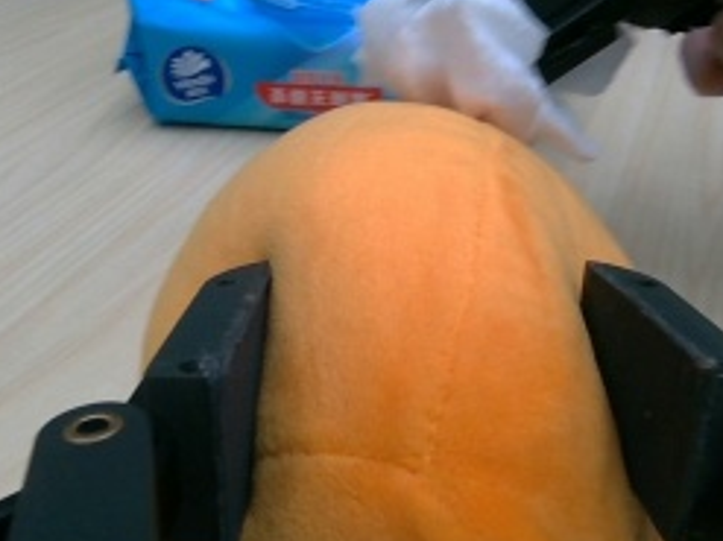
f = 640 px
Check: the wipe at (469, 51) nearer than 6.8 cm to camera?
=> No.
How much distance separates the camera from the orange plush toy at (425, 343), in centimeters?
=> About 8.2 cm from the camera.
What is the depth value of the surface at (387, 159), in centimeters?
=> About 9.6 cm.
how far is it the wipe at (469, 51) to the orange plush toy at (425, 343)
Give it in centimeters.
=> Approximately 7.5 cm.
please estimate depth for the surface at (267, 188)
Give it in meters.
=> The surface at (267, 188) sits about 0.105 m away.
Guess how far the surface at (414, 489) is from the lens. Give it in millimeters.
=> Maybe 76 mm.
